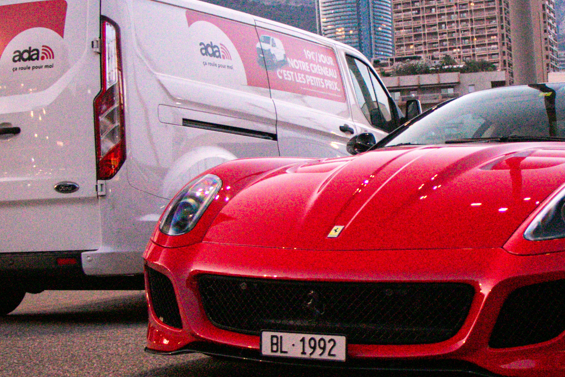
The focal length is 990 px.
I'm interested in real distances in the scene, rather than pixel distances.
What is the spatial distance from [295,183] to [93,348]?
152 cm

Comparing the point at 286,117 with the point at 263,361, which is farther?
the point at 286,117

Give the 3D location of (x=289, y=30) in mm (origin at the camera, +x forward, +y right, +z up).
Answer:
(7757, 63, 1209)

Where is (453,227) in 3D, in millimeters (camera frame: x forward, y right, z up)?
(3182, 553, -125)

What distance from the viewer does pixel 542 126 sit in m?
4.40

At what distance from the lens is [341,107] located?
8116mm

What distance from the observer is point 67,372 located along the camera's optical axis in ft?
13.4

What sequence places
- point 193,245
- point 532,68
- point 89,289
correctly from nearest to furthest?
point 193,245, point 89,289, point 532,68

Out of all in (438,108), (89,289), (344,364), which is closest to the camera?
(344,364)

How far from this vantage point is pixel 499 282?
2953 mm

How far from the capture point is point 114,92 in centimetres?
593

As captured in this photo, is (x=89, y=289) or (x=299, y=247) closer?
(x=299, y=247)

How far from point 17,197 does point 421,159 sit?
306cm

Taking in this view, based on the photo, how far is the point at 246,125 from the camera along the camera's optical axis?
22.4ft

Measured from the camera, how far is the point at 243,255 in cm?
347

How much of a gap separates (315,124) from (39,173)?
2302 mm

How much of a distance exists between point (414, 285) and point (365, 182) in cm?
68

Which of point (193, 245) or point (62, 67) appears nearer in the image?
point (193, 245)

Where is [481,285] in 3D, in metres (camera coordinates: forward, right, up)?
(2.97, 0.60, -0.30)

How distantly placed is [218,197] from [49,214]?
2.35m

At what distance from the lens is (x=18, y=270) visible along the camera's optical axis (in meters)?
6.04

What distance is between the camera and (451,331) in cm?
303

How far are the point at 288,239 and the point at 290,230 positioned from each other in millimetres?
51
